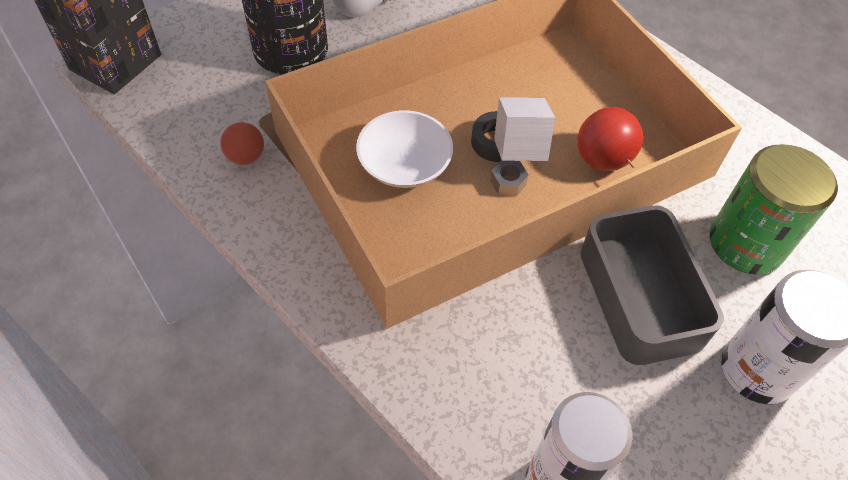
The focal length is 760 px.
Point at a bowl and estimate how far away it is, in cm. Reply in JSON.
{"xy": [404, 148], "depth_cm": 78.4}
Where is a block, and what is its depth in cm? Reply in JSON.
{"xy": [524, 129], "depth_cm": 71.8}
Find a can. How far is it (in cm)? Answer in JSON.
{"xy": [788, 337], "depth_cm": 56.4}
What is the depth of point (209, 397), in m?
1.484
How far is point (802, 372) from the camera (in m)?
0.588
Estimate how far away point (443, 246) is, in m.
0.724
